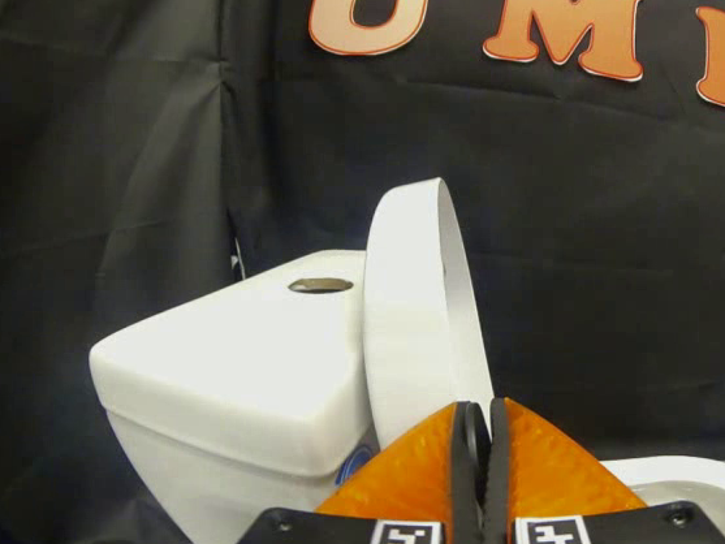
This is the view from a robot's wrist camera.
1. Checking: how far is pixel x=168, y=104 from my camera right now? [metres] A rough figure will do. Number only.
0.86
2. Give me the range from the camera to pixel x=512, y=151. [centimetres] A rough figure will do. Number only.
83
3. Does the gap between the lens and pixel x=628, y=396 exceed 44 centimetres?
Yes.
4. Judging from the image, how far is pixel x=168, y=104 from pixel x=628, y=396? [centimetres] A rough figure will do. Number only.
139
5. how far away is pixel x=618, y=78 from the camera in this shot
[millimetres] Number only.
726
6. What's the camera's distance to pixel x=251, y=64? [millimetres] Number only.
960
